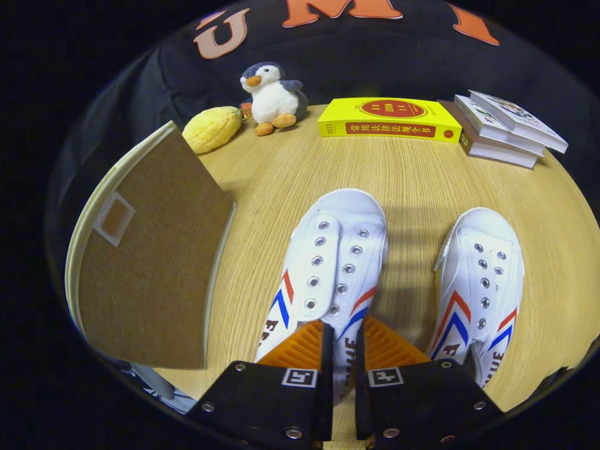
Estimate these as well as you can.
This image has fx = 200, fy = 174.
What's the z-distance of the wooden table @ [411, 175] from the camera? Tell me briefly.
Approximately 24.2 cm.
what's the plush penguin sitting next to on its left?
It's next to a bumpy yellow object on the table.
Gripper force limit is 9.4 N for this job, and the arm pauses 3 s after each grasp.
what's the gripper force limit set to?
The gripper force limit is 9.4 N.
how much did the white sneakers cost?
Can't tell from a photo.
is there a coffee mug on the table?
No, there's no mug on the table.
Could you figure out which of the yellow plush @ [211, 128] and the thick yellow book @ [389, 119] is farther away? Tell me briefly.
The yellow plush is further.
